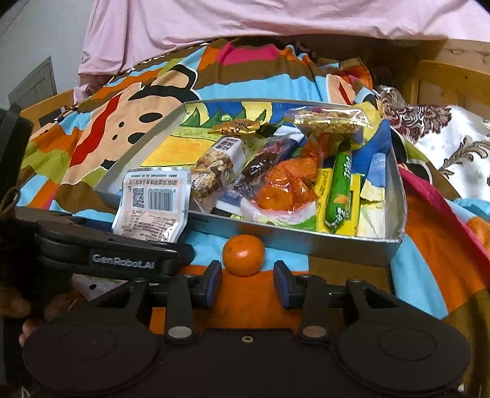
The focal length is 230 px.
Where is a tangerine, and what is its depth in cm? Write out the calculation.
Pixel: (243, 254)
Edges: (222, 255), (265, 255)
Apparent span = 265 - 222 = 43 px
True span ≈ 3.2 cm
Depth = focal length × true span / apparent span = 230 × 3.2 / 43 = 17.1 cm
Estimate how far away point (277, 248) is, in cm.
18.3
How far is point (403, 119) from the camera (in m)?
0.286
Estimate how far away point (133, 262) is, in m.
0.107
